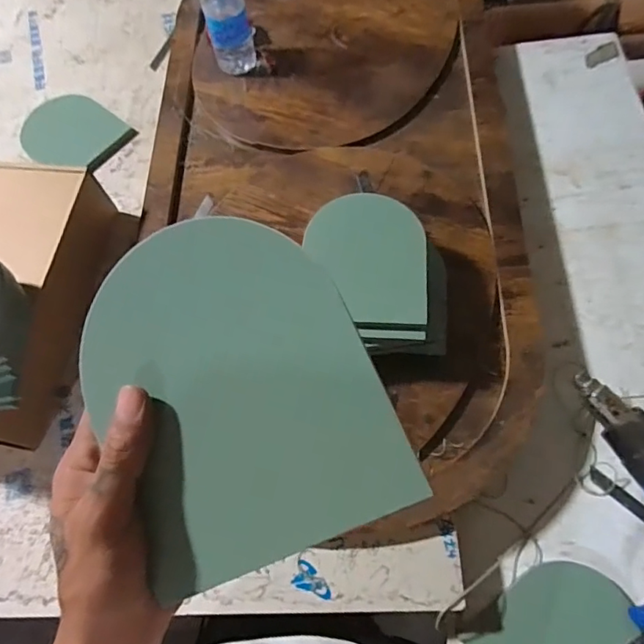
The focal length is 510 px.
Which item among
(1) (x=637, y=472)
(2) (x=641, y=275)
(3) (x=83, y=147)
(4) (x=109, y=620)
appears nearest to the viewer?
(4) (x=109, y=620)

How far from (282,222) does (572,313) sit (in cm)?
43.6

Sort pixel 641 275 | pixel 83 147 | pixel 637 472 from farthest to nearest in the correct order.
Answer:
pixel 83 147
pixel 641 275
pixel 637 472

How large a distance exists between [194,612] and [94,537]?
1.321 feet

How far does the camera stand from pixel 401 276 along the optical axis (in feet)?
1.894

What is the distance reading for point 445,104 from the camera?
2.659ft

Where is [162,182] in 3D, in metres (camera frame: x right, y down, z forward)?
(-0.250, -0.220, 0.789)

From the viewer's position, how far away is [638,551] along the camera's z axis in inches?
24.54

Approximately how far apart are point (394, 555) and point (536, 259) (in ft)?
1.526

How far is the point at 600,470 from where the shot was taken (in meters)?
0.649

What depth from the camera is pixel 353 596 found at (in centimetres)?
56.7

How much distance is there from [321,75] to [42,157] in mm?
495

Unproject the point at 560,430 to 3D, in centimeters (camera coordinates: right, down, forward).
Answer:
(31.3, 14.2, 66.8)

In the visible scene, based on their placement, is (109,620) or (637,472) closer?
(109,620)

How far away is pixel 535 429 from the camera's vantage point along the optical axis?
26.65 inches

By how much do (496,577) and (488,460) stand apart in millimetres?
148

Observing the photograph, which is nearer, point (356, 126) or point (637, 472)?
point (637, 472)

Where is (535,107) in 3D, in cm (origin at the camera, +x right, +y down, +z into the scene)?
(35.9, -36.2, 85.0)

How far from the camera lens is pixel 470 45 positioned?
2.759 feet

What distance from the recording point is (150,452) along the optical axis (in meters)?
0.257

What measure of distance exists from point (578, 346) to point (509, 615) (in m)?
0.354

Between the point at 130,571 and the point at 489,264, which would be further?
the point at 489,264

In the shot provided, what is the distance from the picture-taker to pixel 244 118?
815mm
